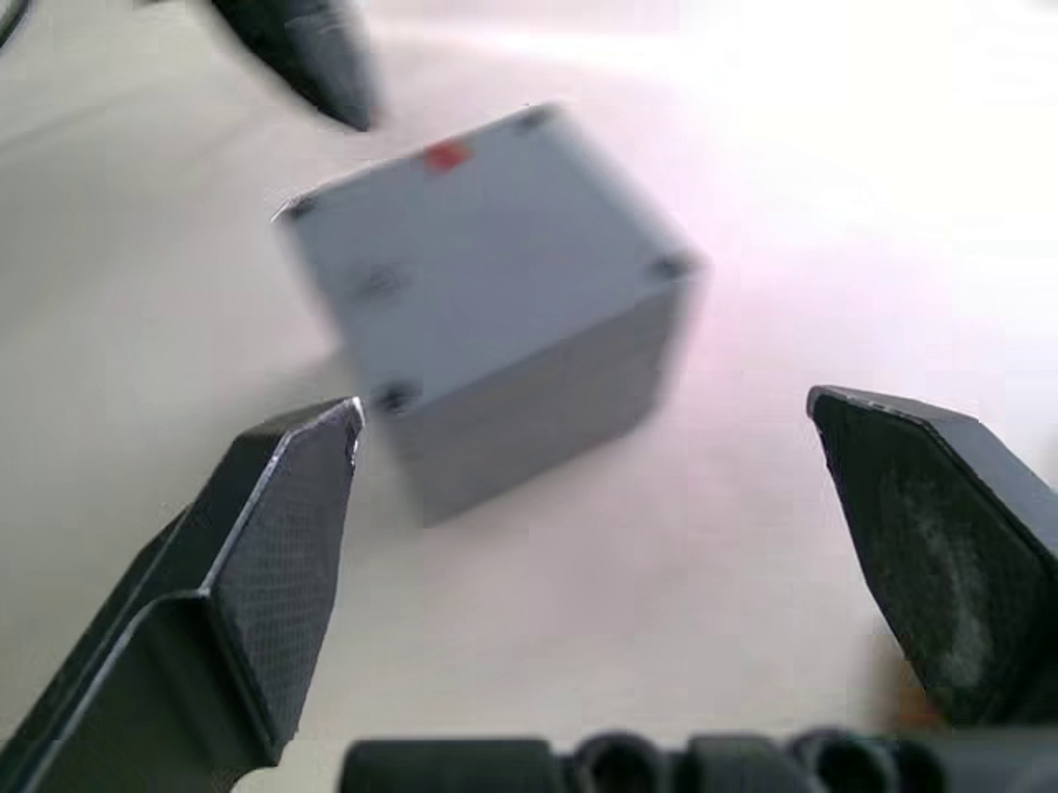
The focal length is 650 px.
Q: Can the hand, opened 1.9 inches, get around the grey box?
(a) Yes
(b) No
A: b
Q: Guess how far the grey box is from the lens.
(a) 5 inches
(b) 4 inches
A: a
